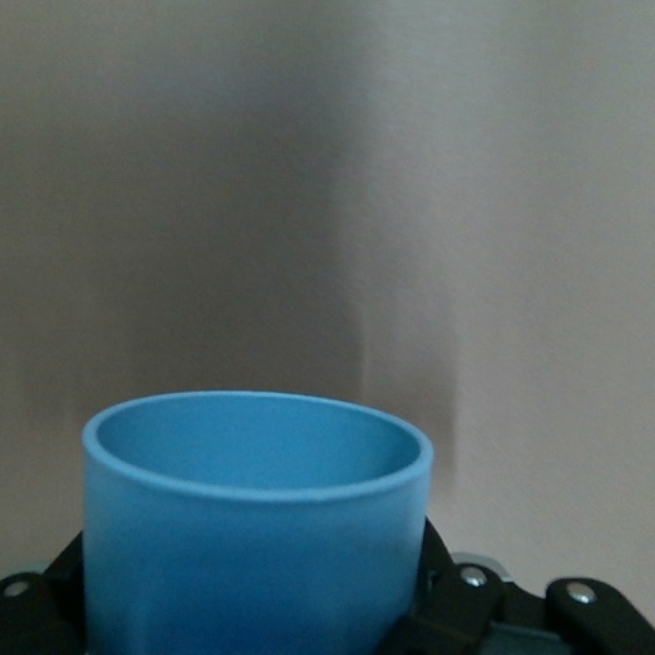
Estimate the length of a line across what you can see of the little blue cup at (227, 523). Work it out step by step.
Physical size ~ 7.2 cm
Edge pixels: (85, 523), (423, 523)
Size in the image = 423 - 85 = 338 px
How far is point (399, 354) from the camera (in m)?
0.190
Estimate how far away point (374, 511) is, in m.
0.101
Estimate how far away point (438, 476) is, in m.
0.189
